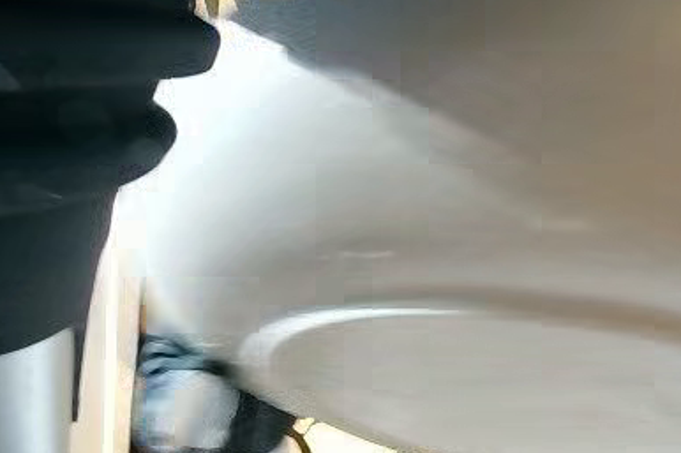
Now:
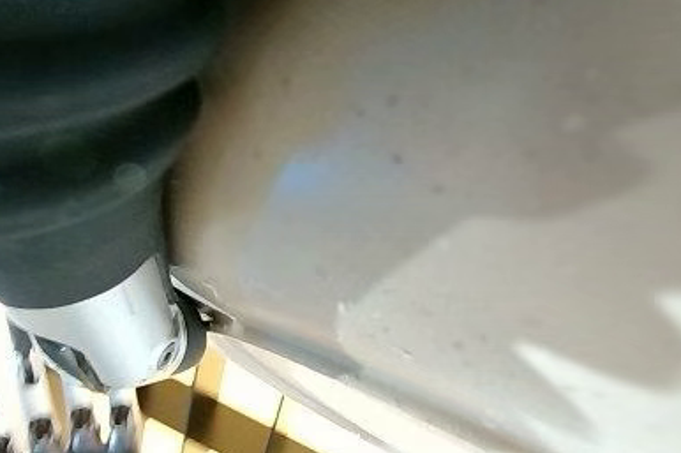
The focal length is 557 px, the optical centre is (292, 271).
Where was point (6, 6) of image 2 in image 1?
on the gripper
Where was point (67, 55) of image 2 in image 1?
on the gripper
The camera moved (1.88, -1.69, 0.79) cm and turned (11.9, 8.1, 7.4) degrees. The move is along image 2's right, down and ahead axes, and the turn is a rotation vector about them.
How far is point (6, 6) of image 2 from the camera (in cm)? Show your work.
Same point in image 1: it moves with the camera, so can't triangulate
Depth ≈ 4.4 cm
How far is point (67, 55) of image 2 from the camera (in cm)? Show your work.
Same point in image 1: it moves with the camera, so can't triangulate
Depth ≈ 5.1 cm
